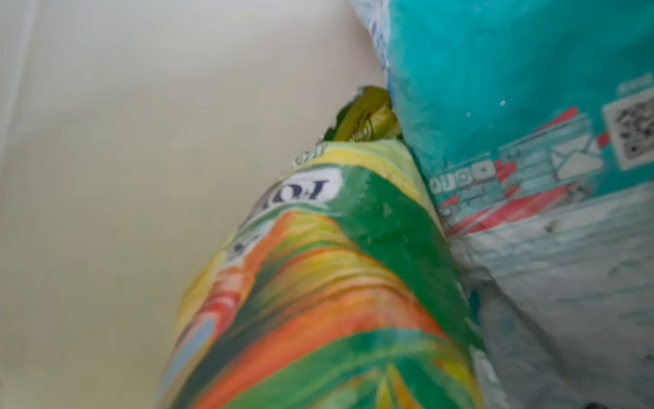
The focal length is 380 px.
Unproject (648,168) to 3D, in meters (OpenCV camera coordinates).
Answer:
(0.058, -0.006, 0.061)

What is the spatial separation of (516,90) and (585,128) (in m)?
0.015

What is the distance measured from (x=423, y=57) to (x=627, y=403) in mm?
88

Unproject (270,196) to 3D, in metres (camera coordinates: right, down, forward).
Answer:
(-0.011, -0.001, 0.080)

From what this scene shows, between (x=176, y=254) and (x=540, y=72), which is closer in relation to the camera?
(x=540, y=72)

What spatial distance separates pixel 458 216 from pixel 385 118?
0.032 m

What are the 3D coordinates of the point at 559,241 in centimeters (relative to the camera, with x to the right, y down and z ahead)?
(4.8, 0.7, 7.1)

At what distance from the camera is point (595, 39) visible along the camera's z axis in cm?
6.1

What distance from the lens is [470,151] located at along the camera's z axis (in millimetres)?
78

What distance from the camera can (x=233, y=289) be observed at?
0.066 meters

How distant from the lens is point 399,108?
0.089 m

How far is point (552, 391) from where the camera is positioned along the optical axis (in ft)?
0.294

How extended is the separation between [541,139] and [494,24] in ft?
0.075

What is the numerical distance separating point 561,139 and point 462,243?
0.096 feet

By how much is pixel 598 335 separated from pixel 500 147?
0.147 ft

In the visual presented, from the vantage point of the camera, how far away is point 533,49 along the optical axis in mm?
68

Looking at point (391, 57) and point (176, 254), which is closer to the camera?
point (391, 57)

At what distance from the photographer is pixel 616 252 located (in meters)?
0.066

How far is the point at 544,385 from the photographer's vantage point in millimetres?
91

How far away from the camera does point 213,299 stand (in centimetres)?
6.8
